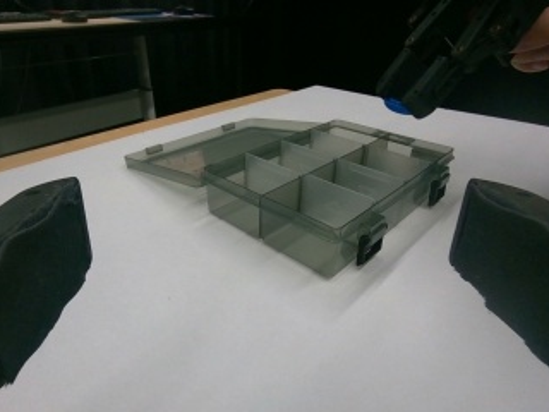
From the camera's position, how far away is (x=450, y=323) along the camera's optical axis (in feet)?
0.726

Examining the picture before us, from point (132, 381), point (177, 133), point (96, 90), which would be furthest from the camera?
point (96, 90)

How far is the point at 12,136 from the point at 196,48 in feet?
2.661

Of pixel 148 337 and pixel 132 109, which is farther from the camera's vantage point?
pixel 132 109

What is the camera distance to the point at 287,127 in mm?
520

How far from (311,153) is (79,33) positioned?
3.071 feet

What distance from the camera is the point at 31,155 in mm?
441

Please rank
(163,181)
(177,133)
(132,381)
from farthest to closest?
(177,133) → (163,181) → (132,381)

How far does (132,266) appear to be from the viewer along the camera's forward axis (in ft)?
0.819

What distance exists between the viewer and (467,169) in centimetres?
42.1

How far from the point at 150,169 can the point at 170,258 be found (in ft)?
0.434

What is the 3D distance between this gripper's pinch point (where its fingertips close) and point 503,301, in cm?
5.8

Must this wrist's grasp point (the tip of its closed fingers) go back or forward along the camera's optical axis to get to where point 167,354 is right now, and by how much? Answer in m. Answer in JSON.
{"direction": "forward", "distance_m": 0.078}

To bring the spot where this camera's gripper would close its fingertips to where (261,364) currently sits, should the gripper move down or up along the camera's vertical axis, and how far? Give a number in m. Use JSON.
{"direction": "down", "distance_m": 0.075}

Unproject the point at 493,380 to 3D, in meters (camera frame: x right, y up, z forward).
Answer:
(0.107, -0.085, 0.191)

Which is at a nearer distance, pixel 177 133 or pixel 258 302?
pixel 258 302

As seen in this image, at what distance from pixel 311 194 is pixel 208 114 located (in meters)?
0.362

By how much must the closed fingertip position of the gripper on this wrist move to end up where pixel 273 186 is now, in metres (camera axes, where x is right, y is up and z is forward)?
(-0.002, 0.023, 0.200)

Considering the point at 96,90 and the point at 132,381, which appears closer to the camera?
the point at 132,381

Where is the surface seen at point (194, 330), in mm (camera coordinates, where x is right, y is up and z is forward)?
(-45, -70, 206)

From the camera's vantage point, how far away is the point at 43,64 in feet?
4.337

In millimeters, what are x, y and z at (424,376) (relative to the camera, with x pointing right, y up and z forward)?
(74, -85, 190)

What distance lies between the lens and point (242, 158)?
1.065 feet

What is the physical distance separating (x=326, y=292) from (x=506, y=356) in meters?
0.098

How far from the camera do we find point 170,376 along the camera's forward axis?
0.180 metres

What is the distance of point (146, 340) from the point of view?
197mm

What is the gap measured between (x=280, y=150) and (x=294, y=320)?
18.7cm
